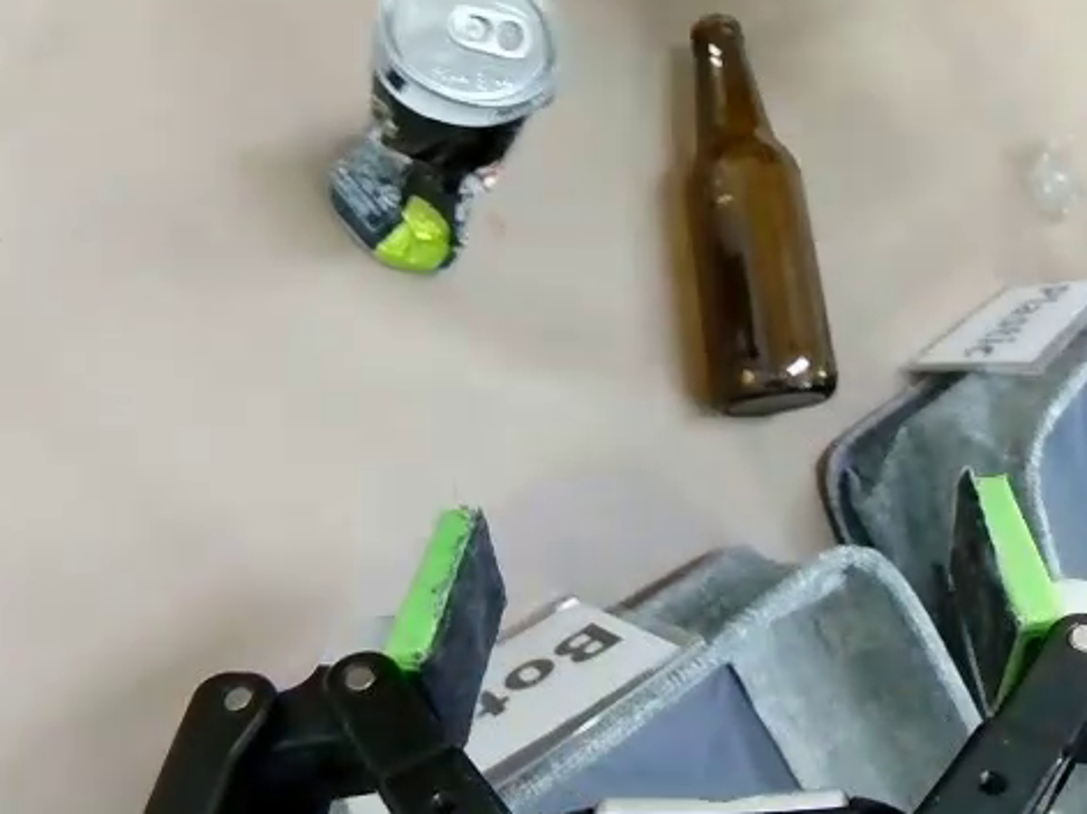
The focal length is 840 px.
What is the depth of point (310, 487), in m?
0.29
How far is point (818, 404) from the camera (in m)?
0.35
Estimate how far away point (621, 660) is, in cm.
24.5
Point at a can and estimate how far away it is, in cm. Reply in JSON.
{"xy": [465, 31], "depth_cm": 22.4}
